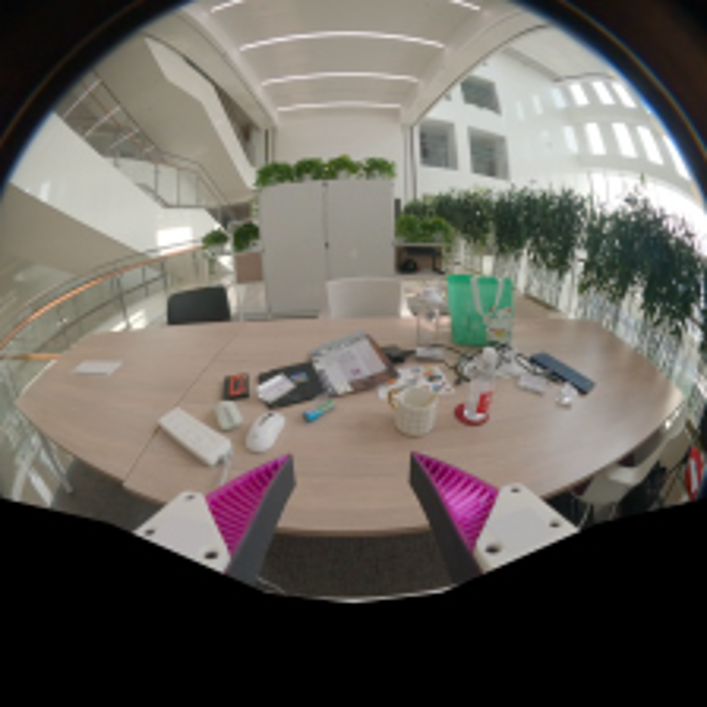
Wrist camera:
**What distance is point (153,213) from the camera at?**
approx. 299.7 cm

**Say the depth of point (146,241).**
approx. 297.3 cm

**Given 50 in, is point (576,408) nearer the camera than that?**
yep

